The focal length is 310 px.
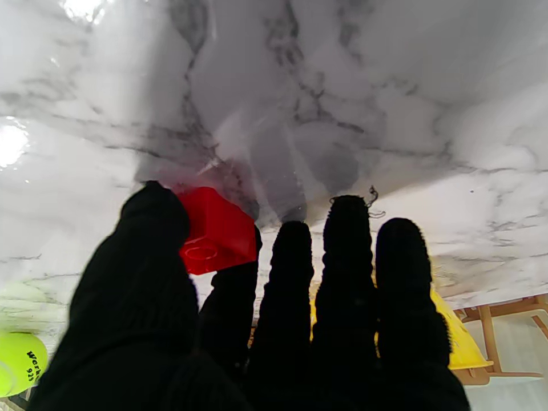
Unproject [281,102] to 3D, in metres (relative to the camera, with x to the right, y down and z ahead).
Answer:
(0.002, -0.029, 0.088)

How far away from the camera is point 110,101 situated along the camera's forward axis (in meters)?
0.083

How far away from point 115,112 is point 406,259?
104mm

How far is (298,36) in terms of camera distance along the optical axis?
72 millimetres

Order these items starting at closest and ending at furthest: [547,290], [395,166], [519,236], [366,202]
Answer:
1. [395,166]
2. [366,202]
3. [519,236]
4. [547,290]

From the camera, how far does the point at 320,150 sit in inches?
4.21

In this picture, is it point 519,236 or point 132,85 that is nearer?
point 132,85

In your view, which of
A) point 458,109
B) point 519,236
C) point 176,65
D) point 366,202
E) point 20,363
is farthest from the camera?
point 20,363

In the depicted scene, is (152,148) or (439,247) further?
(439,247)

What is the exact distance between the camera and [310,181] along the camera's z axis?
12.3 centimetres

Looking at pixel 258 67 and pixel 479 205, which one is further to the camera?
pixel 479 205

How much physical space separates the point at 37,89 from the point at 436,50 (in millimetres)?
99

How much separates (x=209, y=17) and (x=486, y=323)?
81.0 centimetres

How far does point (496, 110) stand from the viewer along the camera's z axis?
98 millimetres

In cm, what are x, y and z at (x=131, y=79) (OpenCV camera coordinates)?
(-3.5, -3.1, 7.8)

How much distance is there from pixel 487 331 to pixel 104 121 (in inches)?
32.00

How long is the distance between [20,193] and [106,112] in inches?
2.38

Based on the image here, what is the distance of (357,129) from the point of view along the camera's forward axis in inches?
3.94

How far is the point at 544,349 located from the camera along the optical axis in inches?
23.89

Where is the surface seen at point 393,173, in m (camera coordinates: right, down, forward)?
(0.047, -0.012, 0.123)

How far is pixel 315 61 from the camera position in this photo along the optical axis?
0.078 m

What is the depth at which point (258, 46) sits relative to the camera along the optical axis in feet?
0.241

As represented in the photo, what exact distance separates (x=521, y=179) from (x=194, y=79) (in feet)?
0.457
